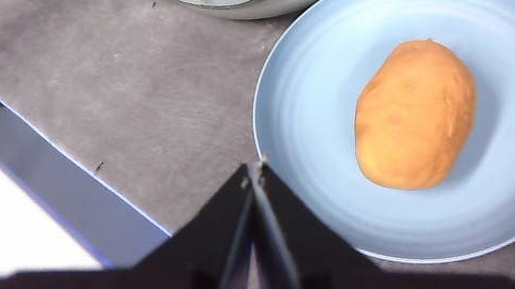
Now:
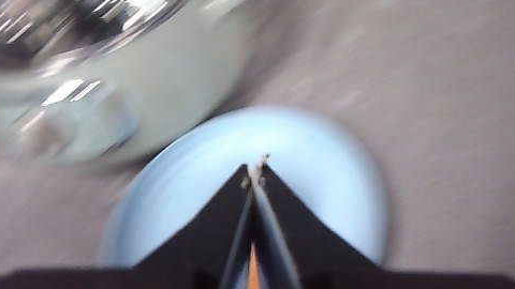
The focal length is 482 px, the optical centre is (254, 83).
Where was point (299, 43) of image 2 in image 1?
out of view
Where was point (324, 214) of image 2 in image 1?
[496, 101]
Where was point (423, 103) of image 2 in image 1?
out of view
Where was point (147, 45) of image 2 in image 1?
out of view
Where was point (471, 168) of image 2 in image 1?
out of view
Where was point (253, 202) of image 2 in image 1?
on the gripper
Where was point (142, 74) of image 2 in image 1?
out of view
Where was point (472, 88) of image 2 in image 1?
out of view
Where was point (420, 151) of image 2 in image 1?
out of view
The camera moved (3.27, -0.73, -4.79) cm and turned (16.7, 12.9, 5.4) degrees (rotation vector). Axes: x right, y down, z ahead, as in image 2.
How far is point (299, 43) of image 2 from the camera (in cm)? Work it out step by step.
Match in image 1: out of view, so can't triangulate
Depth by eye ~ 49.9 cm
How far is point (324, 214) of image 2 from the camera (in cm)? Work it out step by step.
Match in image 1: (496, 101)
Lens distortion: small
With the camera's turn undone = (496, 101) rotated by (-16.7, -12.9, -5.4) degrees = (386, 222)
Shift in x = 386 - 324 = 62 px
Pixels from centre = 386 - 254 = 132 px
Depth = (focal length * move right - pixels from centre * move ahead) / shift = (482 * 3.27 - 132 * (-4.79)) / 62 = (1576.14 - (-632.28)) / 62 = 2208.42 / 62 = 35.6 cm
